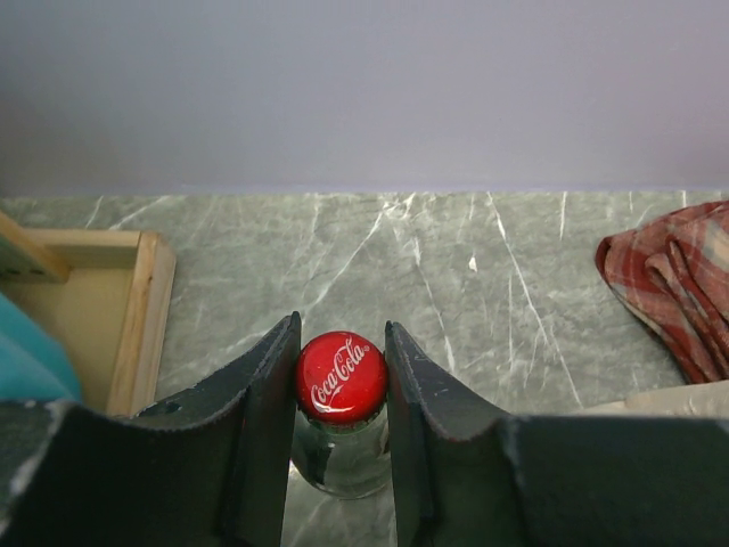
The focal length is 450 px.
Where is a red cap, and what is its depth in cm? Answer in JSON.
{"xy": [343, 369], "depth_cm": 11.2}
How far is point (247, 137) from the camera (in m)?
0.416
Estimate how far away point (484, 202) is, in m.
0.499
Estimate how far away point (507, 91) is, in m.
0.381
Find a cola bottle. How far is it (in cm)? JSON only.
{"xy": [333, 403], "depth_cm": 10.8}
